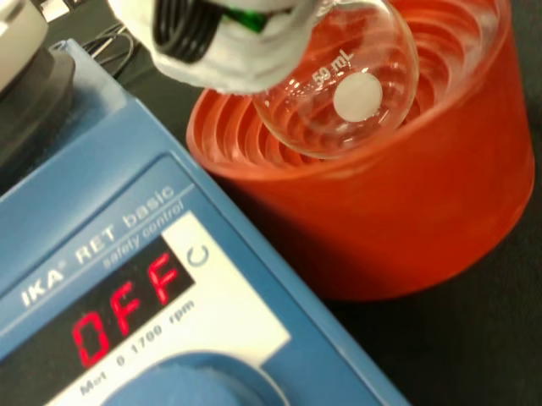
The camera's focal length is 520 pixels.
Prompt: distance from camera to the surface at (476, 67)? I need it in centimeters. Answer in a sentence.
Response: The surface at (476, 67) lies at roughly 11.7 centimeters from the camera.

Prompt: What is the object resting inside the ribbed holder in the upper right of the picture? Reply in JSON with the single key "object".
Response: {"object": "glass flask"}

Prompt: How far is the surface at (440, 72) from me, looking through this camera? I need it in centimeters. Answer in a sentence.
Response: From the viewpoint of this photo, the surface at (440, 72) is 15.1 centimeters away.

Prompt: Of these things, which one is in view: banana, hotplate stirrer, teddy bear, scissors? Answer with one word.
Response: Stirrer

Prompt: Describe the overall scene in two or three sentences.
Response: A clear glass flask rests in a red, ribbed, bowl-like stand on a dark surface. To the left is a blue piece of lab equipment with a lit red display and a dial. Something white with black and green parts hangs into view at the top.

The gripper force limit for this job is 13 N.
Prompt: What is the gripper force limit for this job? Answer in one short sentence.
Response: The gripper force limit is 13 N.

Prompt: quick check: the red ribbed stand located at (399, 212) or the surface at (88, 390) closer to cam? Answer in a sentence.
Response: Of the red ribbed stand located at (399, 212) and the surface at (88, 390), the shallower in depth is the surface at (88, 390).

